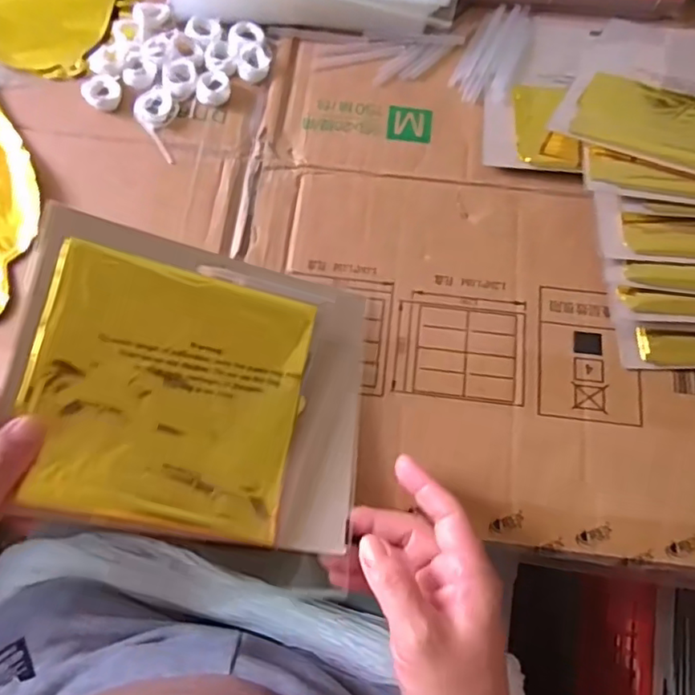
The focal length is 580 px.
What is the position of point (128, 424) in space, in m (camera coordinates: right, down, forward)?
(-0.118, 0.042, 0.307)

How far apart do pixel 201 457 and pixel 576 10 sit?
1.528 feet

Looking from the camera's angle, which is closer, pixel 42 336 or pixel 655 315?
pixel 42 336

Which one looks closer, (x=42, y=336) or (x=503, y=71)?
(x=42, y=336)

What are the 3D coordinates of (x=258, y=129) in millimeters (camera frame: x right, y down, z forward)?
(-69, -165, 442)

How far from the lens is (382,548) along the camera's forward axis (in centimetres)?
30.2

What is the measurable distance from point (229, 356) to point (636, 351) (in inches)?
10.29

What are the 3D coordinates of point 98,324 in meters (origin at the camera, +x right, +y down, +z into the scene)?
(-0.135, -0.012, 0.309)

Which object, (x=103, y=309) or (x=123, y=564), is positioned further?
(x=123, y=564)

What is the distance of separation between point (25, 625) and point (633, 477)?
0.471 metres

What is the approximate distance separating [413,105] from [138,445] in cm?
32.7

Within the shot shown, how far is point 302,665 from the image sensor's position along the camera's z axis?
435mm

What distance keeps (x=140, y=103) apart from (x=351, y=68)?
0.549 ft

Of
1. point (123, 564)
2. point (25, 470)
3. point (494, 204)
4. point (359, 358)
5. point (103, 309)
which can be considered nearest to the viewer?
point (25, 470)

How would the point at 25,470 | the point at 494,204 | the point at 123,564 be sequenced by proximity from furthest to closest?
the point at 123,564
the point at 494,204
the point at 25,470

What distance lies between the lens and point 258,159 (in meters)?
0.432

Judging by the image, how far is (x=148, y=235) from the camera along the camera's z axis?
1.283ft

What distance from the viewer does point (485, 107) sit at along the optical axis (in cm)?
44.9

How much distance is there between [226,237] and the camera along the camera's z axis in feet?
1.341

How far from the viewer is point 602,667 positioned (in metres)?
0.640

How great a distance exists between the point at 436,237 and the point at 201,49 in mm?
246

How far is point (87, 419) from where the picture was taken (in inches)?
11.77

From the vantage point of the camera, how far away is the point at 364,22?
48.1 centimetres
